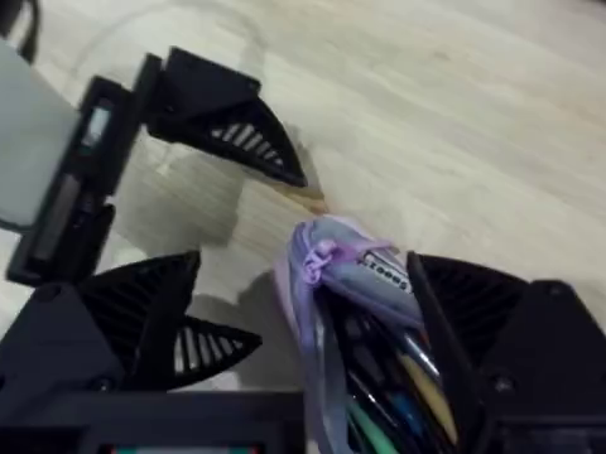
What's the distance between the spot at pixel (303, 53) and the spot at pixel (504, 315), in cm? A rough figure will do. Write numbers in words. Answer: Twenty-eight centimetres.
If I'm looking through this camera, how far away is the spot at pixel (547, 165), in cm? A rough figure will do. Write numbers in words. Answer: Thirty-one centimetres.
Camera-to-spot at pixel (303, 53) range, in cm? A rough figure will do. Write numbers in words. Answer: Thirty-five centimetres.
